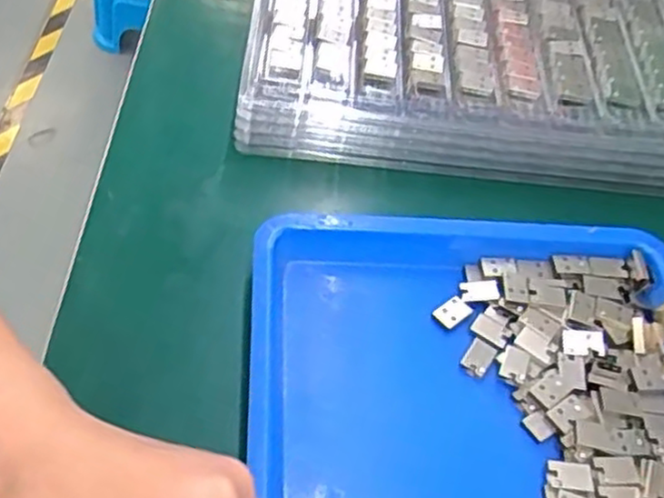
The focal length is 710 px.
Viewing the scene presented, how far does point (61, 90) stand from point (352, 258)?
1.44 metres

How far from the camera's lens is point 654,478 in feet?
1.08

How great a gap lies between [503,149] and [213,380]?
0.21 meters

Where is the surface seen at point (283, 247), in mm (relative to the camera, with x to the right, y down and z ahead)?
(-26, -1, 373)

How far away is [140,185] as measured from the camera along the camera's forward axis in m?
0.40

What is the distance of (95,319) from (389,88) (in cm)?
21.2

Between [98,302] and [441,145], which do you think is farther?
[441,145]

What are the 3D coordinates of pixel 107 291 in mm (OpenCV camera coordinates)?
(-120, 23, 369)

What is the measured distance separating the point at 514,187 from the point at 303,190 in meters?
0.13

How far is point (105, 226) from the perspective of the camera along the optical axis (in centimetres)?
38.4

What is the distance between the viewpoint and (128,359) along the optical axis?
361mm

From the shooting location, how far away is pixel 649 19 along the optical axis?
473 millimetres

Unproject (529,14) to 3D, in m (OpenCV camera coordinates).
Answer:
(0.124, -0.150, 0.464)

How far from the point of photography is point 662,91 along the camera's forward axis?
0.44m

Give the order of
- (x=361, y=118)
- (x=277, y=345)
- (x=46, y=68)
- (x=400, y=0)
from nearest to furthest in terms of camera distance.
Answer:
(x=277, y=345) → (x=361, y=118) → (x=400, y=0) → (x=46, y=68)

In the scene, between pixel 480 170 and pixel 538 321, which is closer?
pixel 538 321

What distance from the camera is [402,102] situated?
1.348 feet

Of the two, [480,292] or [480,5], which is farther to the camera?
[480,5]

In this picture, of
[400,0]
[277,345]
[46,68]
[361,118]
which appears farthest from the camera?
[46,68]

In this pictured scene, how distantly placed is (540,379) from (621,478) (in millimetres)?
51

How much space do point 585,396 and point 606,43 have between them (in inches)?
8.91

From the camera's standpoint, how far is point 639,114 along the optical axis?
16.85 inches

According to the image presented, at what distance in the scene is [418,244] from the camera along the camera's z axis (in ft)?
1.27
